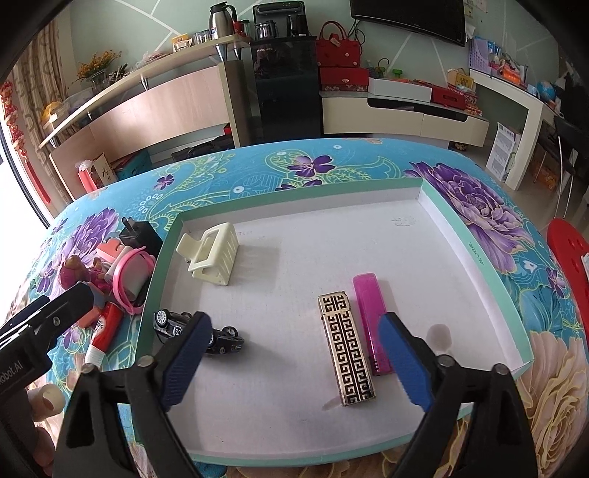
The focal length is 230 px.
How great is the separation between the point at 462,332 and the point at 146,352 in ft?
0.824

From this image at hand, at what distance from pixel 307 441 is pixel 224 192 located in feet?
0.948

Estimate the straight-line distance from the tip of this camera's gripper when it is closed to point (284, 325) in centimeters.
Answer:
4.0

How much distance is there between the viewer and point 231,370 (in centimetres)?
14.4

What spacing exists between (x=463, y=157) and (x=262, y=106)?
102.9 centimetres

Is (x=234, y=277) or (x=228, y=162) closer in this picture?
(x=234, y=277)

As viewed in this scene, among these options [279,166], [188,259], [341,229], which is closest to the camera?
[188,259]

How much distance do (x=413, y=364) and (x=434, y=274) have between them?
0.448ft

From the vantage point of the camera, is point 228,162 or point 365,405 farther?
point 228,162

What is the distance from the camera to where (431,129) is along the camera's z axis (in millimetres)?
1100

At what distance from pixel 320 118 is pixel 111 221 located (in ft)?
3.743

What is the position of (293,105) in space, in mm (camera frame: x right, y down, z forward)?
(3, -782, 1009)

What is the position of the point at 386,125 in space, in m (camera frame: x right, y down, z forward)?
(0.557, -0.764, 1.108)

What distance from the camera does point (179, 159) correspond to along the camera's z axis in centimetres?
112.6

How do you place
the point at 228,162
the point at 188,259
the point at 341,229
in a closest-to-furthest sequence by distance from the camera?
1. the point at 188,259
2. the point at 341,229
3. the point at 228,162

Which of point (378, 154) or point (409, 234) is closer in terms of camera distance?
point (409, 234)

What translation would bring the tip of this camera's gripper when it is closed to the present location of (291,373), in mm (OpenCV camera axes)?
(-3, 46, 11)

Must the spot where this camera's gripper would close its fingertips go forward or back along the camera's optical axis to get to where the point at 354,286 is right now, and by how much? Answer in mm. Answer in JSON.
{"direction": "forward", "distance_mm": 44}

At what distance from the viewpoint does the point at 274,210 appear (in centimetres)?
24.0

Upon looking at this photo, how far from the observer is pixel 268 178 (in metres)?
0.297

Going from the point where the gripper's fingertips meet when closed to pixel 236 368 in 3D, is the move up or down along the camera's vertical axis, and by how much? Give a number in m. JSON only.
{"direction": "down", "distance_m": 0.048}

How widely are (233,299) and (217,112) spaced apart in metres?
1.381

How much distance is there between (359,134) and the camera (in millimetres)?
1287

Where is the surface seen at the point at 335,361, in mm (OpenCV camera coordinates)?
(26, 68, 127)

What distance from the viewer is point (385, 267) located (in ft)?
0.616

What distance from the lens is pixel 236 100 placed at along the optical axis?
33.58 inches

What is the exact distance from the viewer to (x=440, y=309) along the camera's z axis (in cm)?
15.4
